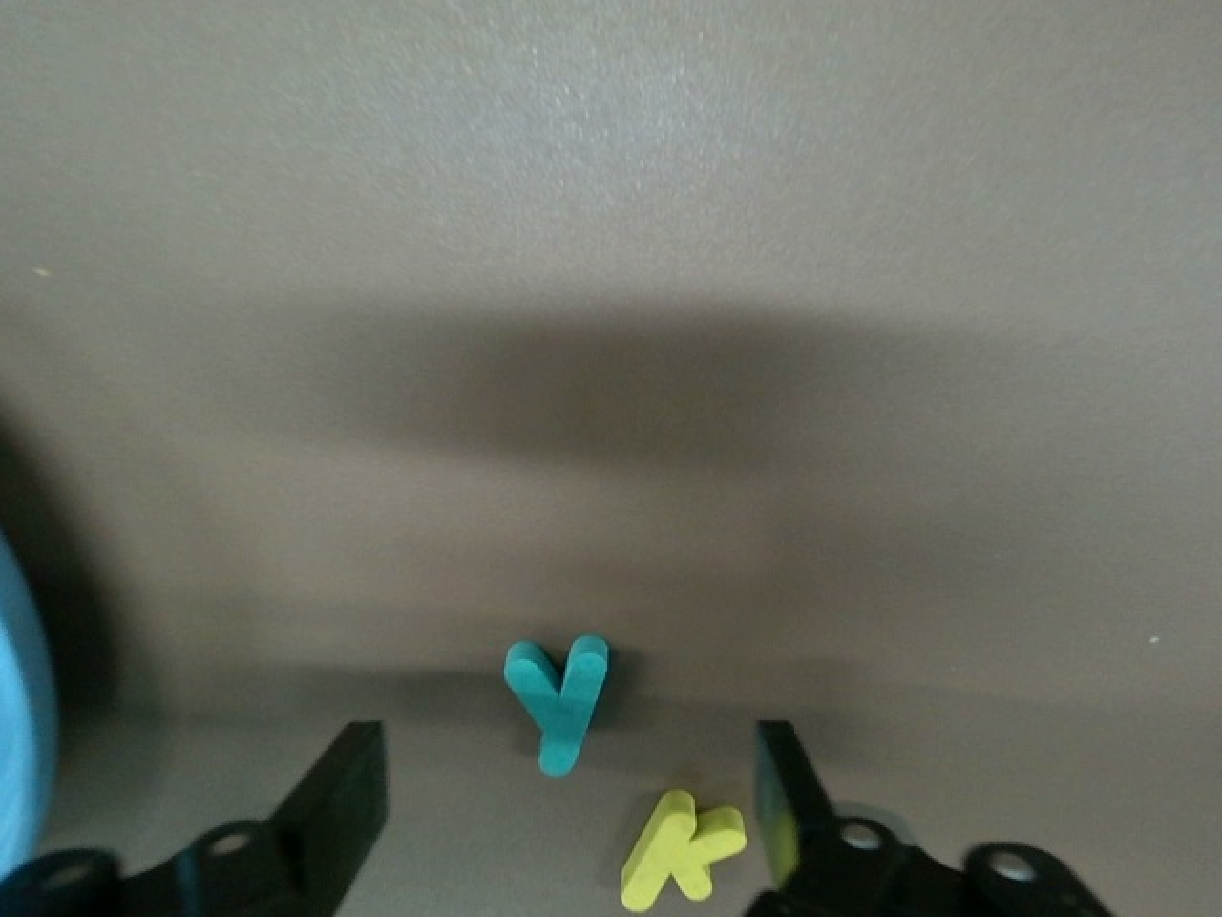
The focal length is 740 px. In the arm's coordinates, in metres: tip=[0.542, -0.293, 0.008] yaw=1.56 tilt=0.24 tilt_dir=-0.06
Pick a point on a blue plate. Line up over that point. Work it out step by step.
Blue plate: pixel (27, 688)
Going straight down, the gripper lands at: (573, 717)
Error right in the picture ≈ -0.105 m
Error up in the picture ≈ 0.026 m
Picture right, in the arm's axes = (cos(yaw), sin(yaw)) = (cos(1.56), sin(1.56)) = (0.011, 1.000)
Picture up, in the arm's axes = (-sin(yaw), cos(yaw)) = (-1.000, 0.011)
Move = error right × picture right + error up × picture up = -0.105 × (0.011, 1.000) + 0.026 × (-1.000, 0.011) = (-0.027, -0.105) m
Target = tip + move = (0.542, -0.293) + (-0.027, -0.105) = (0.515, -0.398) m
Length of the move = √((-0.027)² + (-0.105)²) = 0.108 m
Lined up before moving (within 0.02 m)? 0.108 ≥ 0.02, so no
